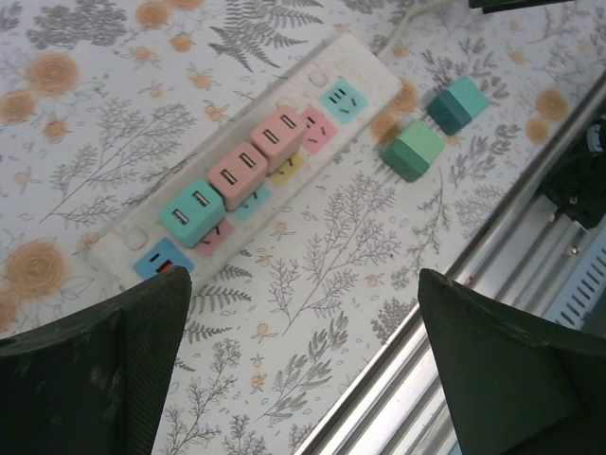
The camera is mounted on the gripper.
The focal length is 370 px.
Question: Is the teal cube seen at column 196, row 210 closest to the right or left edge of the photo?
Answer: left

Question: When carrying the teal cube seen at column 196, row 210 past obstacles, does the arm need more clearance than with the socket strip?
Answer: no

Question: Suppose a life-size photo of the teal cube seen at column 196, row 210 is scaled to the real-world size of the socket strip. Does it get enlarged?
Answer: yes

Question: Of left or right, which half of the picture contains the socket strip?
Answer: left

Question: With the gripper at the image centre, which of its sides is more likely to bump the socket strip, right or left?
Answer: left

